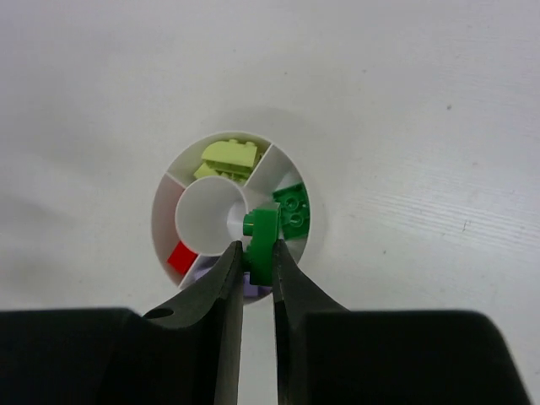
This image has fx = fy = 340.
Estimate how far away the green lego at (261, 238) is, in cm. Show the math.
True span ≈ 3.4 cm
Edges: (261, 207), (261, 285)
Apparent span = 285 - 207 = 78 px
Depth = focal length × true span / apparent span = 340 × 3.4 / 78 = 14.8 cm
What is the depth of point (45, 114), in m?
0.491
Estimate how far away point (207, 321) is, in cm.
6.5
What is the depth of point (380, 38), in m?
0.348
